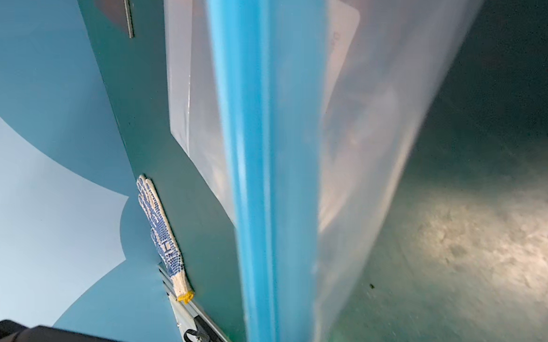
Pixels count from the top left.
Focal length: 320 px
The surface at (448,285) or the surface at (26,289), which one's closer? The surface at (448,285)
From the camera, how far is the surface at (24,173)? 0.577 m
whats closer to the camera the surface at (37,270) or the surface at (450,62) The surface at (450,62)
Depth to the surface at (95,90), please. 0.619 m
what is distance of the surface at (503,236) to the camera 0.119 m
